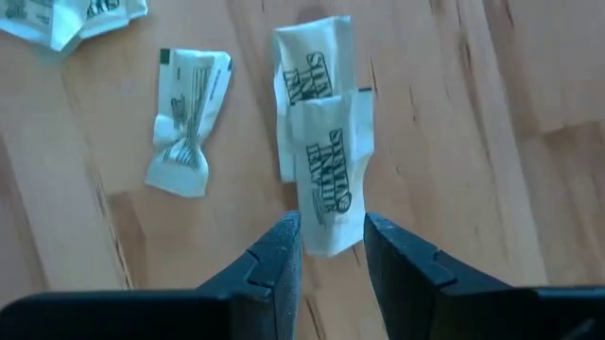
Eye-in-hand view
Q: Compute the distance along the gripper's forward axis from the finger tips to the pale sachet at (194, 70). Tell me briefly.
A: Estimated 42 millimeters.
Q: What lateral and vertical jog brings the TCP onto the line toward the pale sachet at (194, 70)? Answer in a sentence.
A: The move is 59 millimeters to the left and 50 millimeters up.
